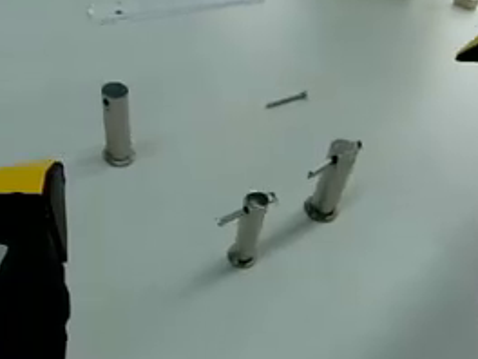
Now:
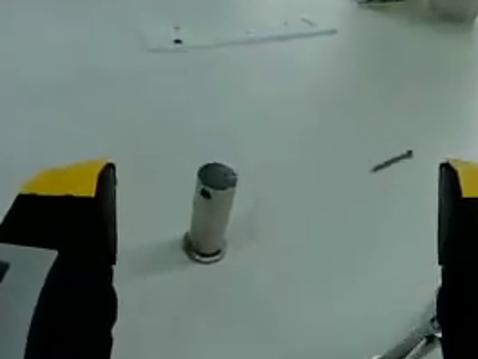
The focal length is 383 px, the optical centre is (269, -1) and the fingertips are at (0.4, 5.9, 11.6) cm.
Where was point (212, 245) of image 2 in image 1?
[122, 152]
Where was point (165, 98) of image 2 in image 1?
[106, 57]
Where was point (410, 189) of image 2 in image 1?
[301, 123]
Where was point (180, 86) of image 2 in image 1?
[119, 47]
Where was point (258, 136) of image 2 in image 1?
[176, 83]
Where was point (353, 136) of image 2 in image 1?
[262, 84]
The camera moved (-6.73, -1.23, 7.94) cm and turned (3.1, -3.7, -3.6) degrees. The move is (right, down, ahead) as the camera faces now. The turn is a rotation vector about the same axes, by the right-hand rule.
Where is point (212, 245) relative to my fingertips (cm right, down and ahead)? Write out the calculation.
Same point in image 1: (122, 152)
Lens distortion: too large to triangulate
Estimated depth ~ 17.4 cm
Right of the camera ~ -3.1 cm
Down from the camera ~ 13.3 cm
Offset = (right, down, depth) - fingertips = (-3.1, 13.3, 17.4) - (0.4, 5.9, 11.6) = (-3.5, 7.4, 5.8) cm
Would the fingertips close on that exact spot? no
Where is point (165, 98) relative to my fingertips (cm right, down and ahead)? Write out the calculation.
Same point in image 1: (106, 57)
Lens distortion: too large to triangulate
Estimated depth ~ 31.6 cm
Right of the camera ~ -9.0 cm
Down from the camera ~ 8.6 cm
Offset = (right, down, depth) - fingertips = (-9.0, 8.6, 31.6) - (0.4, 5.9, 11.6) = (-9.4, 2.7, 20.0) cm
Would the fingertips close on that exact spot? no
